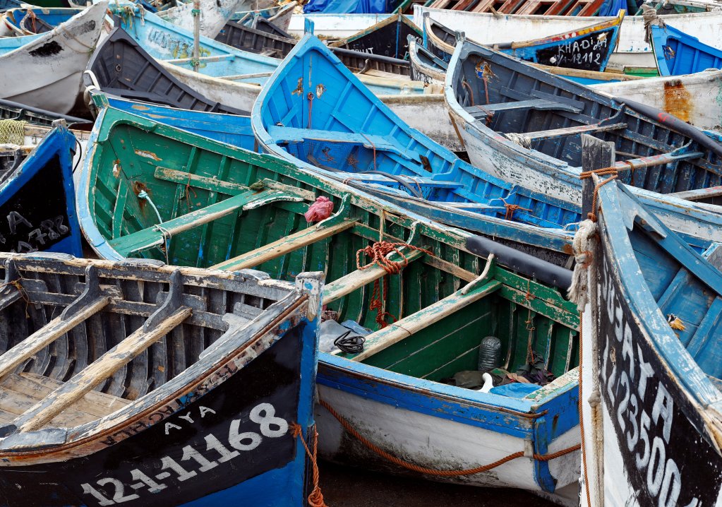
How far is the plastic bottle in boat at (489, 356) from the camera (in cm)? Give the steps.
Edges: (491, 336), (488, 371)
Real size ≈ 25.1 cm
Apparent size = √((491 - 488)² + (371 - 336)²) = 35 px
Focal length ≈ 760 px
Distance = focal length × real size / apparent size = 760 × 25.1 / 35 = 545.0 cm
